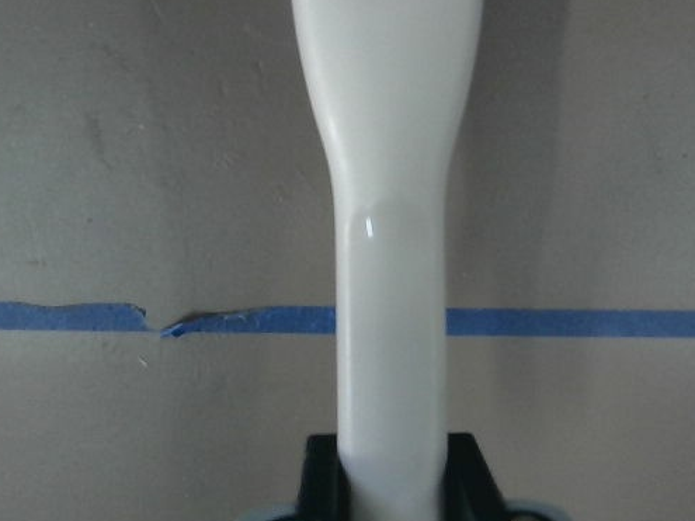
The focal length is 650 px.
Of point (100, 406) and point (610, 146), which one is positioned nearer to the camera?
point (610, 146)

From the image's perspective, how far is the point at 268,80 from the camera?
0.179 meters

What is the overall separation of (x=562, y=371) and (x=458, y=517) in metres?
0.092

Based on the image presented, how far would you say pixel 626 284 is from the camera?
20.4 centimetres

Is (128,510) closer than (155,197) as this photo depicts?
No

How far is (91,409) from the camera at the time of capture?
0.724 ft

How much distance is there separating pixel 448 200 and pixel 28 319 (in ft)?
0.450

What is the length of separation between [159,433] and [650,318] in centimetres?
16.8

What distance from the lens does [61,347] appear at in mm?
211

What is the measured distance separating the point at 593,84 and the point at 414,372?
0.101 metres

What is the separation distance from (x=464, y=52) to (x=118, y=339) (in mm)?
143

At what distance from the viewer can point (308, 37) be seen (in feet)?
0.430

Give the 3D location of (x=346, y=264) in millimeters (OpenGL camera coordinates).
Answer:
(0, -1, -135)

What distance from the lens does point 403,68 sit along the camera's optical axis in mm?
128

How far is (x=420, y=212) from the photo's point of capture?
0.133m

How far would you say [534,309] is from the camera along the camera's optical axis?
20.7 centimetres

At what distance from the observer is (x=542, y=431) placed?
22.6 cm

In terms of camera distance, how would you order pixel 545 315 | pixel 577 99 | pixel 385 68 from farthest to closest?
pixel 545 315 → pixel 577 99 → pixel 385 68

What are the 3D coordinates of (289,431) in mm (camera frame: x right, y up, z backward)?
(-20, -59, -225)

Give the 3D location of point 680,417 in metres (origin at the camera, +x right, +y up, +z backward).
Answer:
(0.114, -0.054, -0.224)

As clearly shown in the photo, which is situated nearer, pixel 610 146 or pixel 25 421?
pixel 610 146

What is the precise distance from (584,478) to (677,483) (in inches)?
1.35

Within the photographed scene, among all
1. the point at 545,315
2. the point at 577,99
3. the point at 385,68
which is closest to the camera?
the point at 385,68
